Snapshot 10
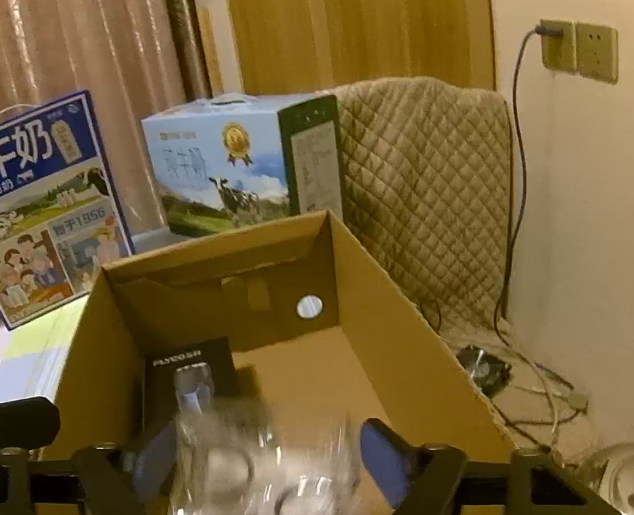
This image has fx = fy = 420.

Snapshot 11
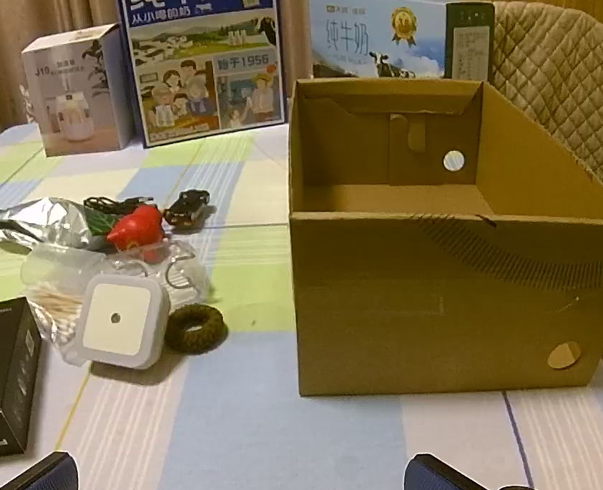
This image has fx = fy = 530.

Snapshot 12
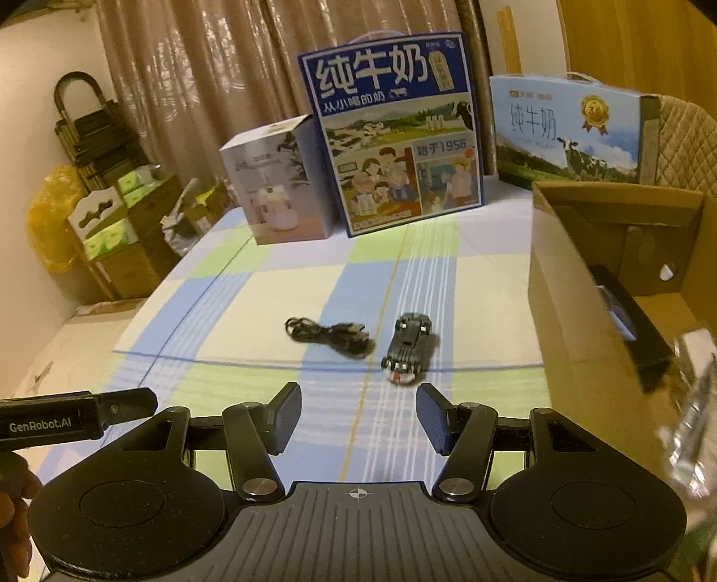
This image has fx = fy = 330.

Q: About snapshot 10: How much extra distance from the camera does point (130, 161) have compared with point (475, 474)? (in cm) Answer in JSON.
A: {"answer_cm": 128.5}
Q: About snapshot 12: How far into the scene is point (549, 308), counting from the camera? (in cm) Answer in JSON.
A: {"answer_cm": 22.6}
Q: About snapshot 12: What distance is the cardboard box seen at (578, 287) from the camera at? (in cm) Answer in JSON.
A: {"answer_cm": 15.6}
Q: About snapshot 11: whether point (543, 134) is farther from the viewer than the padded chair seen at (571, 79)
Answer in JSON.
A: {"answer": false}
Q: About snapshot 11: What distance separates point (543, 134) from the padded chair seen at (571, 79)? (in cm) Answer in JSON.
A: {"answer_cm": 56.5}
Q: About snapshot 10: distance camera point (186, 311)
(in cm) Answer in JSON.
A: {"answer_cm": 37.6}
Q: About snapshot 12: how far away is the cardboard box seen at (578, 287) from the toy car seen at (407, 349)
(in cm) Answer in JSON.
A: {"answer_cm": 15.7}
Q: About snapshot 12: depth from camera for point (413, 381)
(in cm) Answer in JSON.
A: {"answer_cm": 28.0}
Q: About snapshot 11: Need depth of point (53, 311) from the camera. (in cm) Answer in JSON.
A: {"answer_cm": 40.7}
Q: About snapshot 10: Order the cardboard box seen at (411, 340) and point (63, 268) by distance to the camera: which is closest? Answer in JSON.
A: {"answer": "cardboard box seen at (411, 340)"}
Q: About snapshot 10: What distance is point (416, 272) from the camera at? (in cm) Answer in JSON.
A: {"answer_cm": 80.1}
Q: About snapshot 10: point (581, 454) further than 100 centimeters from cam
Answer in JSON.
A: {"answer": false}
